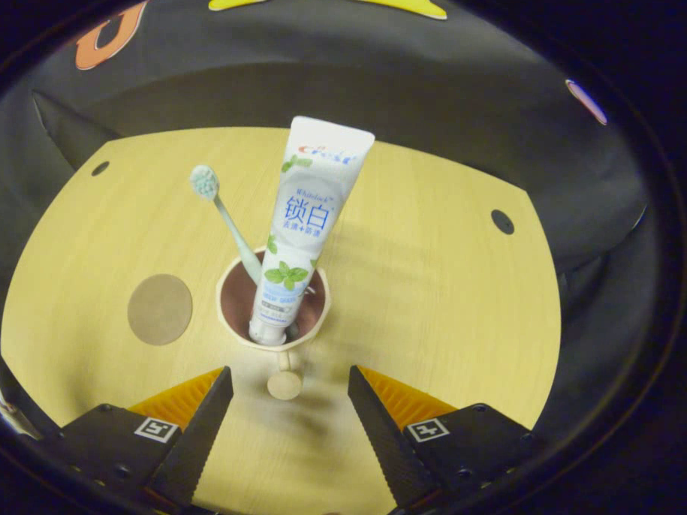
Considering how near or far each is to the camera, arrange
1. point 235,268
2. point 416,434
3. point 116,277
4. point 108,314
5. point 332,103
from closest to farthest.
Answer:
point 416,434 < point 235,268 < point 108,314 < point 116,277 < point 332,103

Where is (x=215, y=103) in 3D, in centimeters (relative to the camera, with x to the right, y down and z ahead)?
(-21.2, -33.4, 31.1)

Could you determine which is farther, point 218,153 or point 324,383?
point 218,153

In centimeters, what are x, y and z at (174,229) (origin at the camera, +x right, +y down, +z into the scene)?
(-21.7, -4.6, 25.6)

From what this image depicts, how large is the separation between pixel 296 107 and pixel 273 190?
7.63 inches

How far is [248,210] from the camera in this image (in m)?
0.286

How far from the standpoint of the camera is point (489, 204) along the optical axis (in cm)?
37.1

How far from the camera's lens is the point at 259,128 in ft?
1.248

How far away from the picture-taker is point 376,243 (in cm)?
29.2

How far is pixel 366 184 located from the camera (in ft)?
1.108

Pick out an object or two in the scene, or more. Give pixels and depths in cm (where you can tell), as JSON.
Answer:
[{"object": "cup", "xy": [236, 299], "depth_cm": 16.0}, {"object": "toothbrush", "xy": [224, 216]}, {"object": "round brown coaster", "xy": [160, 309], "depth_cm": 20.7}, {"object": "toothpaste tube", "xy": [303, 224]}, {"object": "wooden desktop", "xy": [435, 291], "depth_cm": 27.5}]

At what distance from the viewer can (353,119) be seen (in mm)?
354

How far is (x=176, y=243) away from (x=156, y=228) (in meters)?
0.051

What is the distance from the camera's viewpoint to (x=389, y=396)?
0.105m

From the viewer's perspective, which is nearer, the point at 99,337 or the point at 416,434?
the point at 416,434

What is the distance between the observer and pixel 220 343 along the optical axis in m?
0.207

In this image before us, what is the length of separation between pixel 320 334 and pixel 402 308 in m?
0.096

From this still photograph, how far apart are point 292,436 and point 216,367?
116mm
